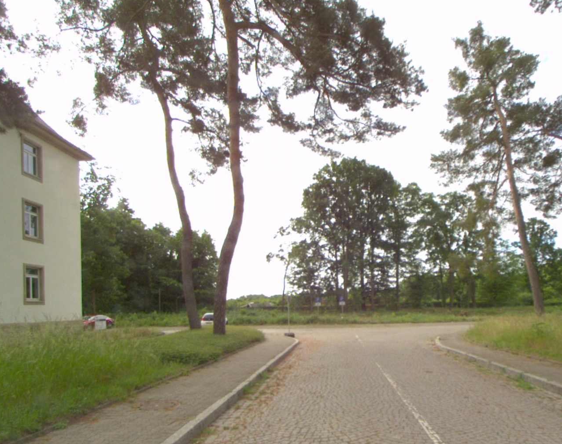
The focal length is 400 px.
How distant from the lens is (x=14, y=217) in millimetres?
23686

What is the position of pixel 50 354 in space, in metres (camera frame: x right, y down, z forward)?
(-3.62, 2.15, 6.68)

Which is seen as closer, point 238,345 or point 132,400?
point 132,400

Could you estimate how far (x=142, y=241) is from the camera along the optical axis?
7372cm

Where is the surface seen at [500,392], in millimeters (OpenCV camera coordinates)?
(4447, 3373, 7094)

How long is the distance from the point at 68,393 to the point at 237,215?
11088mm

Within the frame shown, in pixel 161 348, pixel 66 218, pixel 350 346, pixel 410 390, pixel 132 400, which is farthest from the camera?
pixel 66 218

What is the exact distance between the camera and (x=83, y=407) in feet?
19.5

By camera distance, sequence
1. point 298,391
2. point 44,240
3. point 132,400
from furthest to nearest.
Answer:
point 44,240
point 298,391
point 132,400

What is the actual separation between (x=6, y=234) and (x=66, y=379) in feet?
63.7

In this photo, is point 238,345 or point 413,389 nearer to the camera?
point 413,389

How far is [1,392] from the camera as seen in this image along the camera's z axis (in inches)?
209

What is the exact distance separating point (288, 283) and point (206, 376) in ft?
206

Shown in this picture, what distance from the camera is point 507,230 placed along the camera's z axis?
29.9m

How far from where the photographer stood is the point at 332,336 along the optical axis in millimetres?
22842

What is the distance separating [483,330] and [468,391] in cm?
1109

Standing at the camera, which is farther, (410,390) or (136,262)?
(136,262)

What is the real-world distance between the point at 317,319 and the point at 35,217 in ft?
80.3

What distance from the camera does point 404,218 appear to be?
69320 millimetres

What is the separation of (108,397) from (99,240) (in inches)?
2043

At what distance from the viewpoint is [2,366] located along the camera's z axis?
6.11 m

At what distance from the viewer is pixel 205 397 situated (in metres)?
7.23

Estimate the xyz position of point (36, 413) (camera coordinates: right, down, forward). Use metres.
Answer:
(-3.22, 2.56, 5.44)
